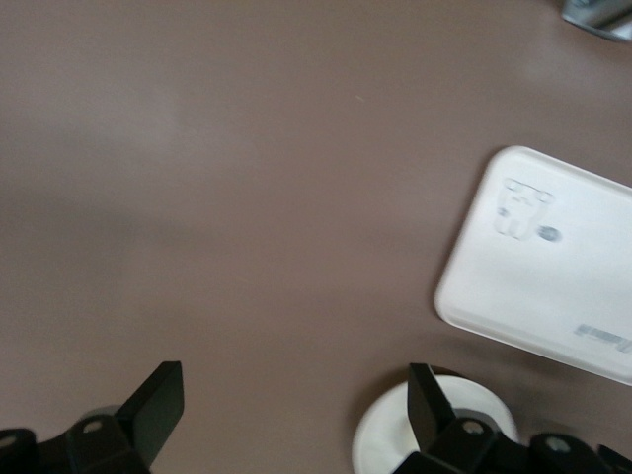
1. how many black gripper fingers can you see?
Two black gripper fingers are visible.
2. What's the approach distance from the fingertips to the tray near (548, 267)? Answer in a sentence.
The forward offset of the tray near (548, 267) from the gripper's fingertips along the tool axis is 11.7 inches.
3. Horizontally speaking, is the tray near (548, 267) right of the tool tip?
yep
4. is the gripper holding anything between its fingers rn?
No, there's nothing gripped between the fingers.
5. In the tool frame, what's the up-or-down component of the offset to the tray near (548, 267) from the tool axis? Answer in a sentence.
Aligning the fingers with the tray near (548, 267), as seen in the wrist camera, takes a vertical move of 0.2 inches up.
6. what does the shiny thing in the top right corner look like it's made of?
It looks like shiny metal.
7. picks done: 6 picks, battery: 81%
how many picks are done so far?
6 picks
